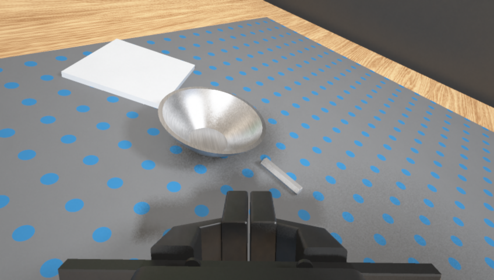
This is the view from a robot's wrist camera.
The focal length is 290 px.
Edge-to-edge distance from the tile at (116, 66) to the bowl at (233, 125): 2 cm
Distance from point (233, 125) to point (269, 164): 5 cm
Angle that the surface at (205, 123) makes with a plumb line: 48 deg
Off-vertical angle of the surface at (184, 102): 41 deg
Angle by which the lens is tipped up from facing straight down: 52 deg
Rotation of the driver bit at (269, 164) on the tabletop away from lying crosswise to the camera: 43 deg
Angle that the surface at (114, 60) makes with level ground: 0 deg
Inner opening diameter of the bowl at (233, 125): 8 cm
